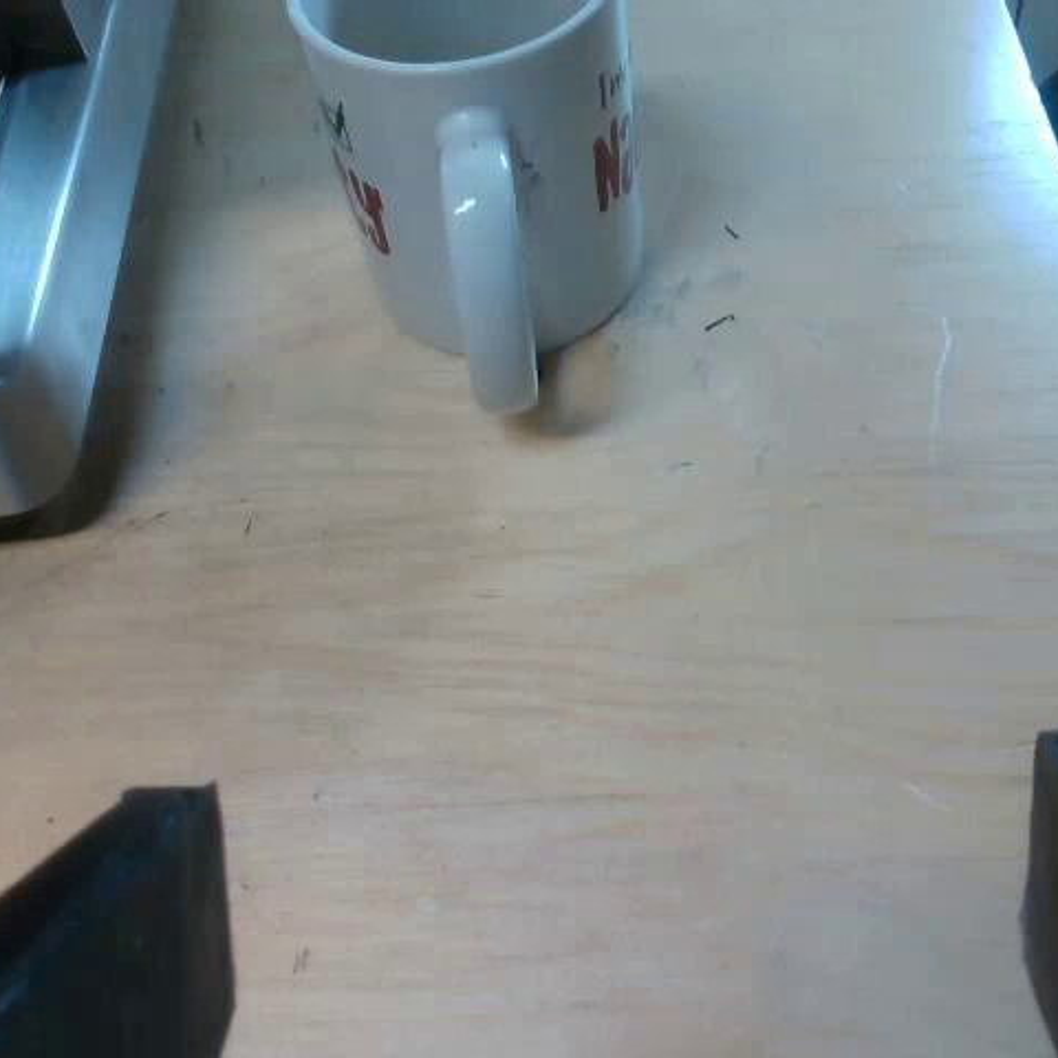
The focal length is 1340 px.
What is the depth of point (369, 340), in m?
0.388
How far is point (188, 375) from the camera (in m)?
0.386
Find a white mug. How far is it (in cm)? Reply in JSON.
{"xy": [532, 155], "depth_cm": 32.3}
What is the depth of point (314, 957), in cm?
28.5
